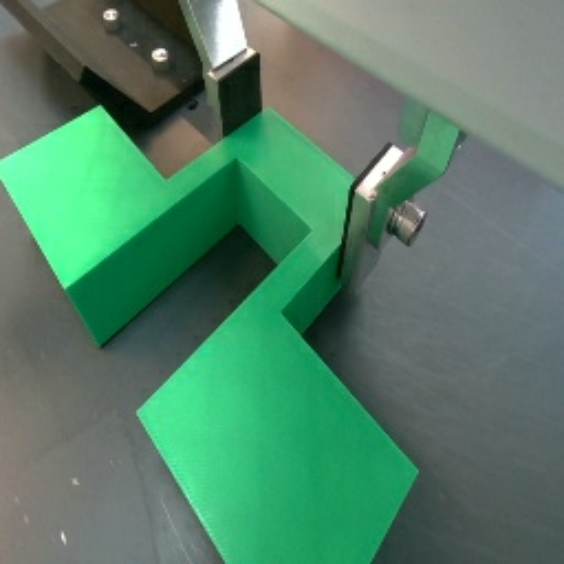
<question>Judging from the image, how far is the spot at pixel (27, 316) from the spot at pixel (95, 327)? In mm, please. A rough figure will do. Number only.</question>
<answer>27</answer>
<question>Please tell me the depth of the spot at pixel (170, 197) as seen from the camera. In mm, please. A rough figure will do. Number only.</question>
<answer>141</answer>
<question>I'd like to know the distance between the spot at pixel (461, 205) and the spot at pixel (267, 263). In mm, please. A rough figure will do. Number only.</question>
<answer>103</answer>
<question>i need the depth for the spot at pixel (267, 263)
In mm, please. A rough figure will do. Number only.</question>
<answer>159</answer>
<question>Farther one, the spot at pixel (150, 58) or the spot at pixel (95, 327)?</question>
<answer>spot at pixel (150, 58)</answer>
